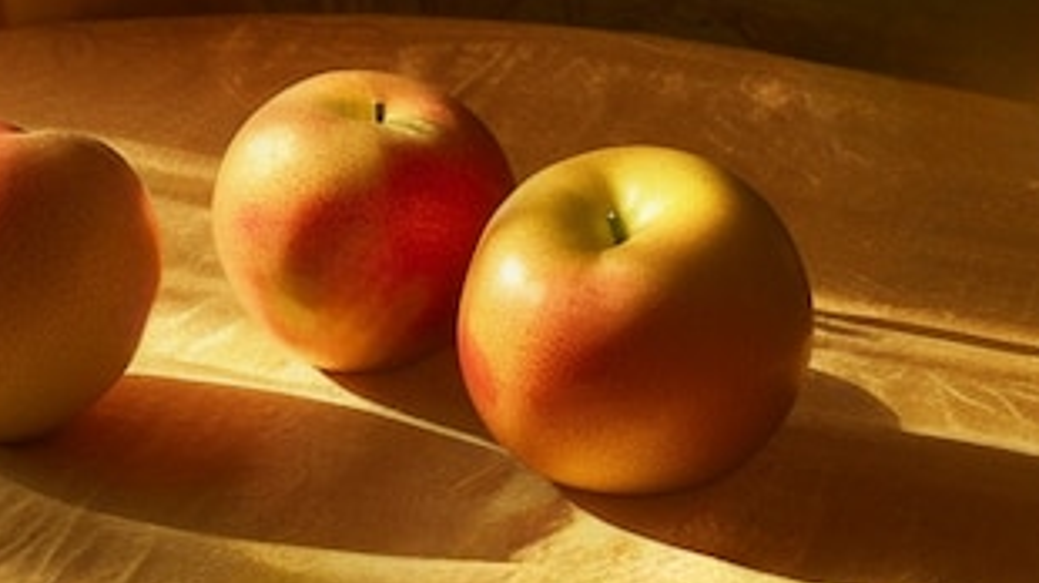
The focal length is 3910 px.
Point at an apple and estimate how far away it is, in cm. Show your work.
Location: (635, 319)
Edges: (474, 407), (789, 236)
Apparent span = sqrt((789 - 474)**2 + (407 - 236)**2) = 358 px
Physical span ~ 9.3 cm
Depth = focal length * physical span / apparent span = 3910 * 9.3 / 358 = 101.6 cm
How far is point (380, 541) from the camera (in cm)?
100.8
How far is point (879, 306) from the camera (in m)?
1.171
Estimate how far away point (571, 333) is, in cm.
100.9
